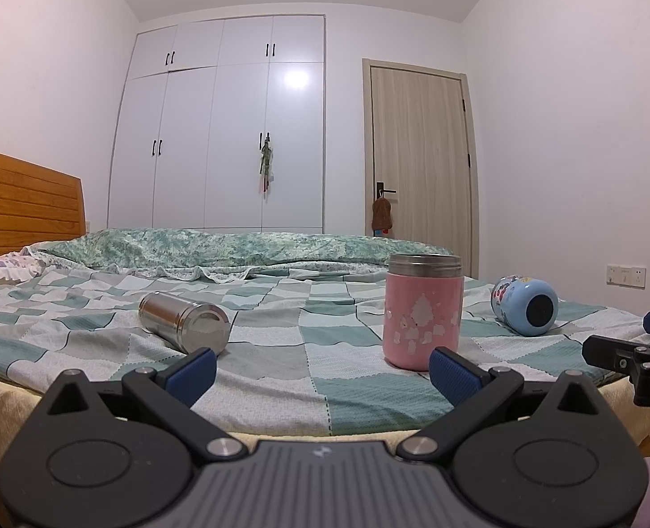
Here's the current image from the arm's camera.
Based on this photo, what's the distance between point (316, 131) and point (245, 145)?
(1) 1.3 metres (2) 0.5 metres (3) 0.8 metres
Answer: 2
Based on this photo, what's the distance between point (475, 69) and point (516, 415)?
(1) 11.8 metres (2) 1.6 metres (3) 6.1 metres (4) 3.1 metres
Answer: 4
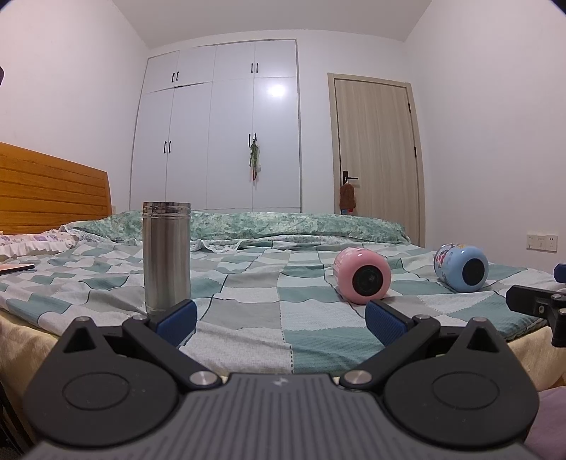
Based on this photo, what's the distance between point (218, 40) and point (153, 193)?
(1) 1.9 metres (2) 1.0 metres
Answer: 1
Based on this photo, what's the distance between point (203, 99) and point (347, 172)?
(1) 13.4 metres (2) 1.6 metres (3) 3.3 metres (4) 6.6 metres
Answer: 2
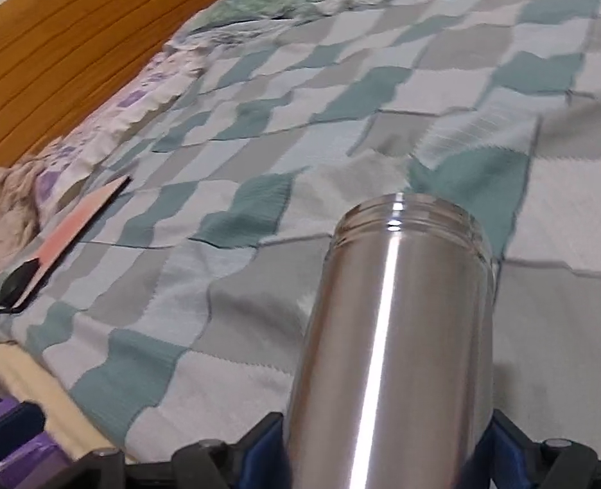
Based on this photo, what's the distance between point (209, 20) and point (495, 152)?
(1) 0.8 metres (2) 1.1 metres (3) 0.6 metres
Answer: 2
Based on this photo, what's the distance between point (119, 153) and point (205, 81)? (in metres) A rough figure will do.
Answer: 0.2 metres
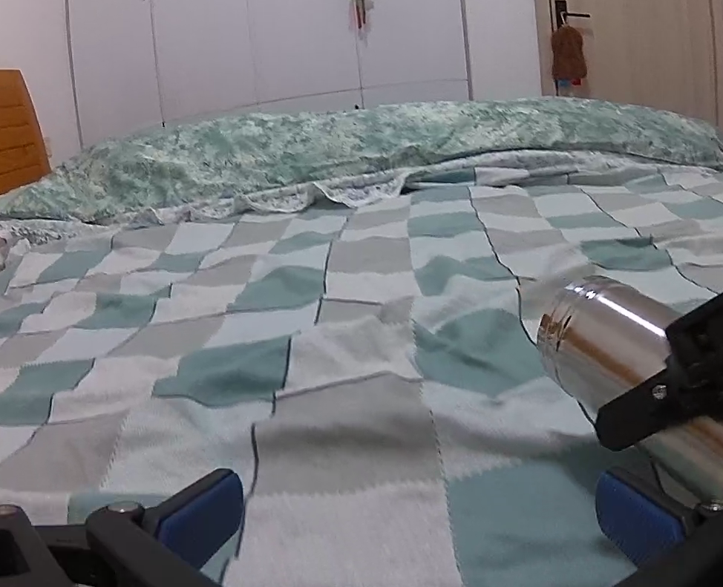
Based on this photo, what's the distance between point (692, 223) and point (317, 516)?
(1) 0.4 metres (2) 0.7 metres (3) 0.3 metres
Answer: 2
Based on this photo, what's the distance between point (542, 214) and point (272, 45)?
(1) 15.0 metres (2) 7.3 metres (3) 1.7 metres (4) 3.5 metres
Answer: 3
